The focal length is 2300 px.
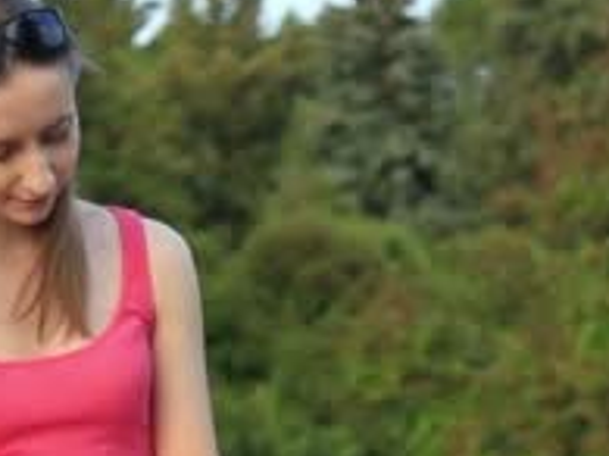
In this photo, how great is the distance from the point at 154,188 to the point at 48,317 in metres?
16.3

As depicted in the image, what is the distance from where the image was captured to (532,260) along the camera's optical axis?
1168 cm

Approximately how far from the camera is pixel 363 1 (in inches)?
1231

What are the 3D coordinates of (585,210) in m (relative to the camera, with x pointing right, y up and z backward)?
(1.34, 0.08, -10.89)

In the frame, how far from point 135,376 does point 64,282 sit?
0.16m

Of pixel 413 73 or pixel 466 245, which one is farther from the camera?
pixel 413 73

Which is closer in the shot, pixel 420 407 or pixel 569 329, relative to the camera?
pixel 569 329

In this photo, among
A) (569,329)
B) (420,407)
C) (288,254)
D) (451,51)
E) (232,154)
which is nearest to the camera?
(569,329)

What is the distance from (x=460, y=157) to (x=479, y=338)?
17.6 m

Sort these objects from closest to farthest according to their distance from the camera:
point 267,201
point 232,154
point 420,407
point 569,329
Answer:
point 569,329 < point 420,407 < point 267,201 < point 232,154

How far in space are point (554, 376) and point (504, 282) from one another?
1.62 metres

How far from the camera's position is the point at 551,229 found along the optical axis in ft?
38.1

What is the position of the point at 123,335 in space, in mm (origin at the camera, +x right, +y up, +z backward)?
(-246, -147, -3142)

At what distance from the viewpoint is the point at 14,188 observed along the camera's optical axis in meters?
3.09

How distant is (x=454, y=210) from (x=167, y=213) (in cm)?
1027

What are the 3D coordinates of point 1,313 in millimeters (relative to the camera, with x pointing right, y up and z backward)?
(-411, -117, -3150)

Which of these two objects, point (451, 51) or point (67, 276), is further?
point (451, 51)

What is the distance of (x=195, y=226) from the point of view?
23424mm

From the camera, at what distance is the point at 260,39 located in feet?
110

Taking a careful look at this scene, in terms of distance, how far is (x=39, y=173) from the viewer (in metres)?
3.06

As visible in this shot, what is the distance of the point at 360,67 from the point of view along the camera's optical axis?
31.0 m

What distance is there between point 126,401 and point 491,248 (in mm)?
9087

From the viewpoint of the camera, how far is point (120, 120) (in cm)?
1949
